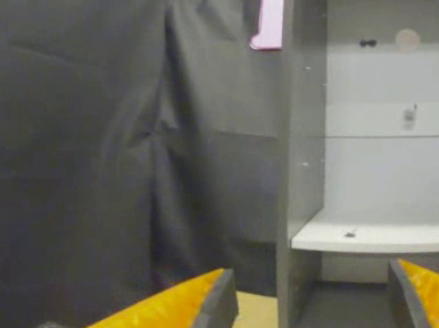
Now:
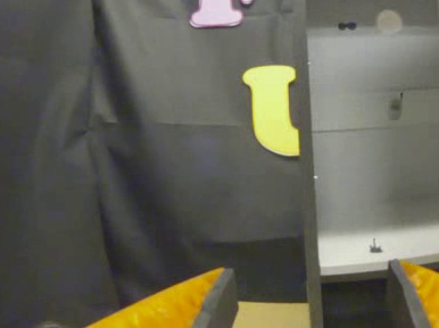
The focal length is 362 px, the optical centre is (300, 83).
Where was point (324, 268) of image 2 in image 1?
[295, 241]
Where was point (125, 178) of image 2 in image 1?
[180, 177]
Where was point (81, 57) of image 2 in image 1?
[152, 70]
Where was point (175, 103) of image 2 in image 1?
[231, 114]
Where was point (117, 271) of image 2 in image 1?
[156, 257]
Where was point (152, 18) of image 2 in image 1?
[217, 40]
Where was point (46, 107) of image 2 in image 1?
[115, 109]
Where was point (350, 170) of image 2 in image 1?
[361, 173]
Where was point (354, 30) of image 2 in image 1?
[374, 46]
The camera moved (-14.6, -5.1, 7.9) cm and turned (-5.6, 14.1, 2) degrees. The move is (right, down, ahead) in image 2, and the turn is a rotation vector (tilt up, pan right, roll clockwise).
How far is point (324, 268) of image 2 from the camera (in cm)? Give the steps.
In image 1: (295, 241)
Lens distortion: too large to triangulate
Depth ≈ 39.5 cm
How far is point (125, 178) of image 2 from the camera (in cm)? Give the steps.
In image 1: (180, 177)
Lens distortion: too large to triangulate
Depth ≈ 97.7 cm
